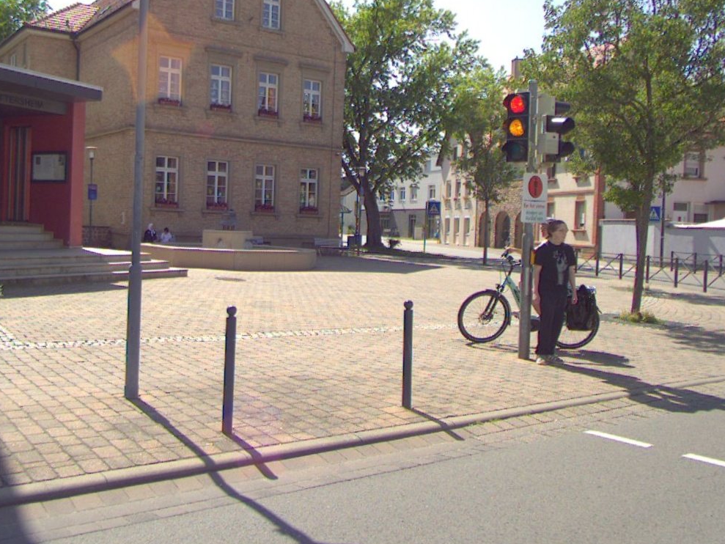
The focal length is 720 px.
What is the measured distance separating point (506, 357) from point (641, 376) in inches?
53.9

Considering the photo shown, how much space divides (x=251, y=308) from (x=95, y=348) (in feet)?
13.9

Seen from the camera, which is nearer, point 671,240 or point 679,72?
point 679,72

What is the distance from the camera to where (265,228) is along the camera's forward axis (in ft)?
109

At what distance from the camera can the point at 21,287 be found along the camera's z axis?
11.9 meters

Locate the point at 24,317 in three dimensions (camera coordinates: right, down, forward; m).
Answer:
(-4.39, 0.60, 8.86)

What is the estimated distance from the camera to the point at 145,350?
7.74 metres

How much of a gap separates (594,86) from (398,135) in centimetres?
2965

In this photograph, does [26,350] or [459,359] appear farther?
[459,359]

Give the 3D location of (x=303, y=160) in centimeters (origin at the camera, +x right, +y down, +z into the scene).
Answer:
(-284, -511, 3431)

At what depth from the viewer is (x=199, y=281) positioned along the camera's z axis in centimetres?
1504

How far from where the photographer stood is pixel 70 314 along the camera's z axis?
955 cm

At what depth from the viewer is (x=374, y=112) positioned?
4644cm

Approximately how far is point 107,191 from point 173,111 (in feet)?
14.7

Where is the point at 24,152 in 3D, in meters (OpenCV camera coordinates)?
(-8.62, -2.92, 17.24)

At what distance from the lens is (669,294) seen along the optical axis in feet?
68.4

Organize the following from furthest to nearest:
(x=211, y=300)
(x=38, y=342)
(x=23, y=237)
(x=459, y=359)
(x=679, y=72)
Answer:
(x=23, y=237), (x=679, y=72), (x=211, y=300), (x=459, y=359), (x=38, y=342)

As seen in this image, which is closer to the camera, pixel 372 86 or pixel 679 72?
pixel 679 72

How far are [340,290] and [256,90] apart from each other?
19.5 meters

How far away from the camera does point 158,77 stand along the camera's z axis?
33326 millimetres

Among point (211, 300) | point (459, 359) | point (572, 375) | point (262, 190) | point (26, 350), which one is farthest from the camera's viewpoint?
point (262, 190)

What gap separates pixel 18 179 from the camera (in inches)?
680

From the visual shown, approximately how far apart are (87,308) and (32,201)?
8200mm
